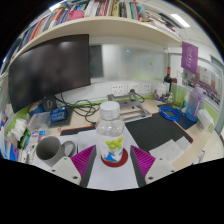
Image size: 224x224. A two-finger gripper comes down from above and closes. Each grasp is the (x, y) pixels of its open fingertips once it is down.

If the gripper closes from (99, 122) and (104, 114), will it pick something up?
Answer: No

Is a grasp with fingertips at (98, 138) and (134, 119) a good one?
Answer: No

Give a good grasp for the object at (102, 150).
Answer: [[92, 122], [128, 120]]

